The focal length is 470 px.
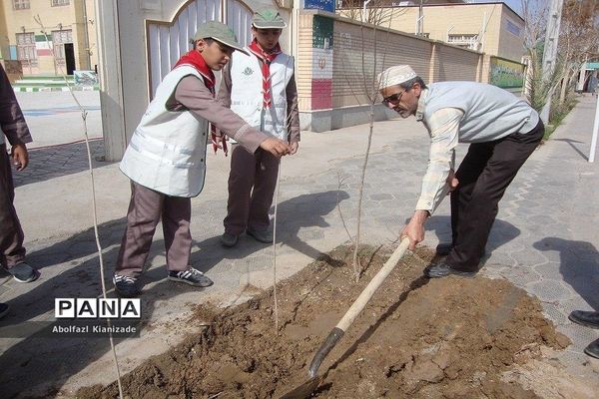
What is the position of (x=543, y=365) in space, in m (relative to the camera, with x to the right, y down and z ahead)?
(1.24, 0.84, 2.41)

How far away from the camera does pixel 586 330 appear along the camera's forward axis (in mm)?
2719

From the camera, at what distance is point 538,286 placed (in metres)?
3.25

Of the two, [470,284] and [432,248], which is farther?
[432,248]

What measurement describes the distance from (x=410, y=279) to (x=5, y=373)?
2450 mm

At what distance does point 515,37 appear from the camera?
33250mm

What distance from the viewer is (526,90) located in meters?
13.0

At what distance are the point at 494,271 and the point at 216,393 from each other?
228cm

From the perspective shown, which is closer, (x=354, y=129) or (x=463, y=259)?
(x=463, y=259)

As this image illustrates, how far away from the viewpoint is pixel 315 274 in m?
3.37

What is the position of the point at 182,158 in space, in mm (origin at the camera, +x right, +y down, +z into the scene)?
(-685, -242, 2770)

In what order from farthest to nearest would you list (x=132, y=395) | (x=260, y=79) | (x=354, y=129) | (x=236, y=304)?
(x=354, y=129)
(x=260, y=79)
(x=236, y=304)
(x=132, y=395)

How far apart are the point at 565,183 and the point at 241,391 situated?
5.84m

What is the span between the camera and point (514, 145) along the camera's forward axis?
311 centimetres

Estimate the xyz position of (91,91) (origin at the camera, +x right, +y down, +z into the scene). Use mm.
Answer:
(-9166, -4770, 20891)

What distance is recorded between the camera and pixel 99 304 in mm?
2822

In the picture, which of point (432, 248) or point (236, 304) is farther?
point (432, 248)

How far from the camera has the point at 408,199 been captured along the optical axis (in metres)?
5.38

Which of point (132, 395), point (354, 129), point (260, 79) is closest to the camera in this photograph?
point (132, 395)

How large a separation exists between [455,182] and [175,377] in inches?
81.3

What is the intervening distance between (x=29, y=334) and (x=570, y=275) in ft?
11.6

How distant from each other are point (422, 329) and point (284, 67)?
2166mm

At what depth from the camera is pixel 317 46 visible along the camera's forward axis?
1020 centimetres
